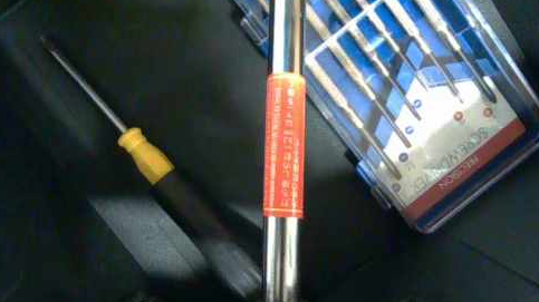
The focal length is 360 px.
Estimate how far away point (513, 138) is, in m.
0.158
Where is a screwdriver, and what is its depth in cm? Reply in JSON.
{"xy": [228, 251], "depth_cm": 14.4}
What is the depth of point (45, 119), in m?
0.150
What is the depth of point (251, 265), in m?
0.145
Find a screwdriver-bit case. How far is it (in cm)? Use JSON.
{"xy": [420, 90], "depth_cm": 15.4}
